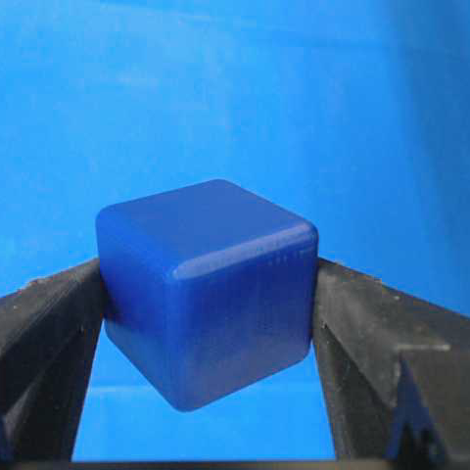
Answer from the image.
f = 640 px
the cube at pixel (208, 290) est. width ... 5.0 centimeters
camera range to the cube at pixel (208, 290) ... 11.9 centimeters
